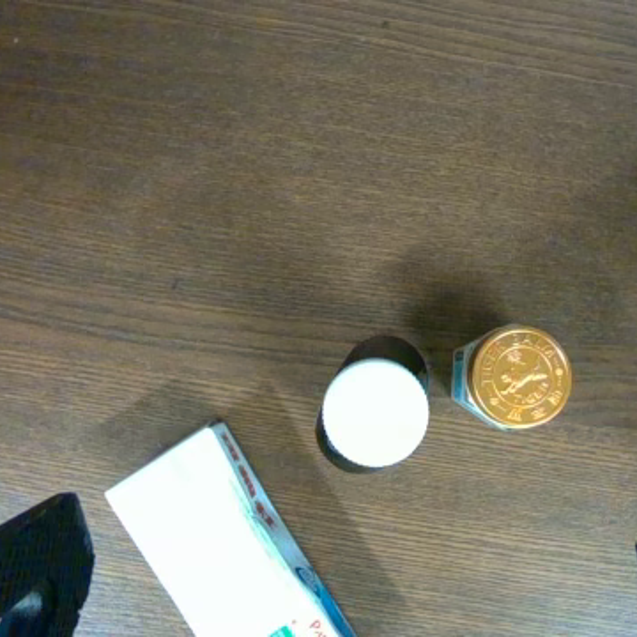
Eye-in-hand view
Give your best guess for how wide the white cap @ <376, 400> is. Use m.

It measures about 0.030 metres.

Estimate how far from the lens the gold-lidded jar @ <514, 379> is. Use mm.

Somewhere near 219 millimetres.

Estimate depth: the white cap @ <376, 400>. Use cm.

16.1 centimetres, roughly.

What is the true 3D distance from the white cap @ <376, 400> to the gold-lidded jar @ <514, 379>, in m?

0.079 metres

